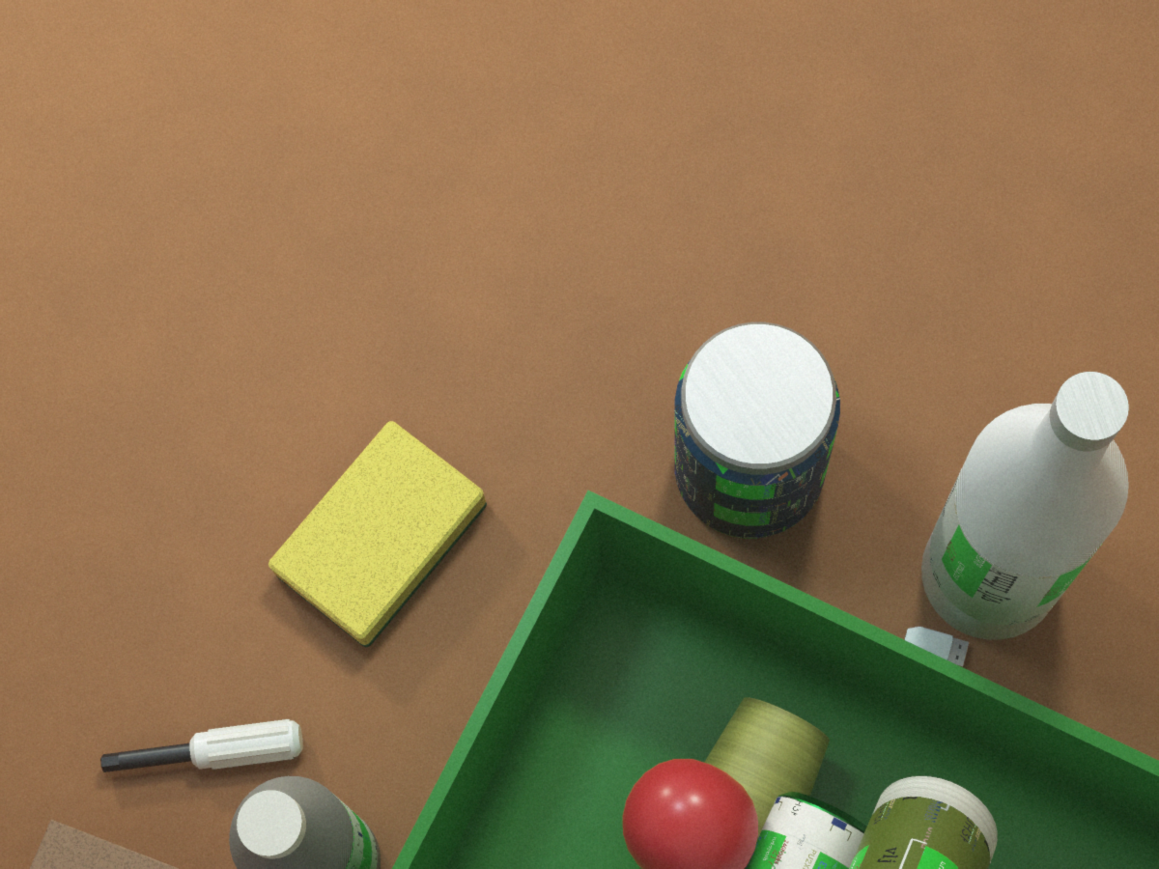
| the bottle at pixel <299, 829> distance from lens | 99 cm. |
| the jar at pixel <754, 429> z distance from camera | 108 cm. |
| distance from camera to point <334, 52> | 130 cm. |
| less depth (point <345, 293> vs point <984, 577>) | Point <984, 577>. |
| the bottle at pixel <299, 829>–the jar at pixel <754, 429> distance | 30 cm. |
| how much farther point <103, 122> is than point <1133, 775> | 23 cm. |
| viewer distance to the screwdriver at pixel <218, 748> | 116 cm. |
